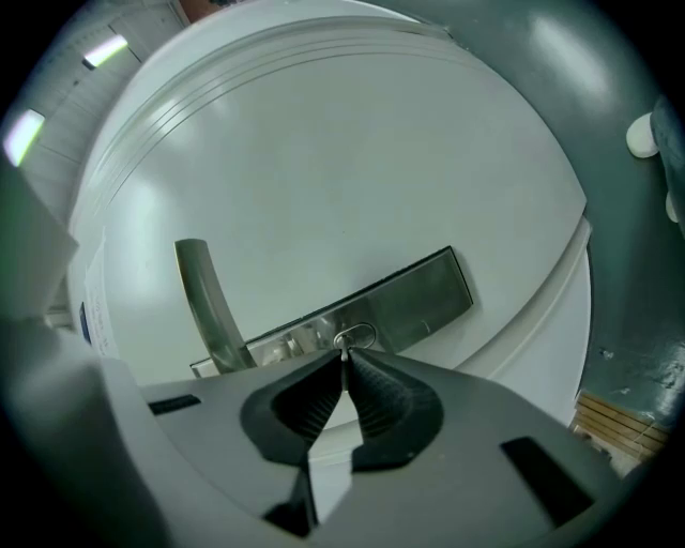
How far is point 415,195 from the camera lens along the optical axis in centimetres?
17.3

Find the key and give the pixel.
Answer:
[345, 353]

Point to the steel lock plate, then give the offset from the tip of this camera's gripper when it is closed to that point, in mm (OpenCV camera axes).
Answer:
(412, 301), offset (75, -22, 48)

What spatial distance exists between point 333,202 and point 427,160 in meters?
0.143

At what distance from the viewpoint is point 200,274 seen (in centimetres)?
9.5

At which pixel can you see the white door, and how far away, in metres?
(353,151), 0.174 metres

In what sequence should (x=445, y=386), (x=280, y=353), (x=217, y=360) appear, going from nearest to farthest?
1. (x=445, y=386)
2. (x=217, y=360)
3. (x=280, y=353)

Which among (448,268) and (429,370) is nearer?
(429,370)

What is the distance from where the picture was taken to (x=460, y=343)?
0.154 m

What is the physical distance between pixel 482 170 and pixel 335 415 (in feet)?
1.259

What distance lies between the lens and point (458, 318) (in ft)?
0.519

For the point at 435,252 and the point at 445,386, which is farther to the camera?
the point at 435,252

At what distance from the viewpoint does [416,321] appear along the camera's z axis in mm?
153

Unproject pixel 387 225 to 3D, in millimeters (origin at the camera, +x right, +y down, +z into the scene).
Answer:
(46, -49, 169)

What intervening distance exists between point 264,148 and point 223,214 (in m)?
0.102

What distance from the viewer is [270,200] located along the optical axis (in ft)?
0.547

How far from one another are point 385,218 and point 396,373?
14.7cm

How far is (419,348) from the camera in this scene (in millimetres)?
152

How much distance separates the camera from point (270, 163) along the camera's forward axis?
16.9cm

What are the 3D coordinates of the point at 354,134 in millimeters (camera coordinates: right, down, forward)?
(13, -179, 175)

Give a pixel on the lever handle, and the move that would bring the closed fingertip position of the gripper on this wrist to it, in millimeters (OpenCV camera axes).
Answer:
(204,294), offset (-92, -36, -14)
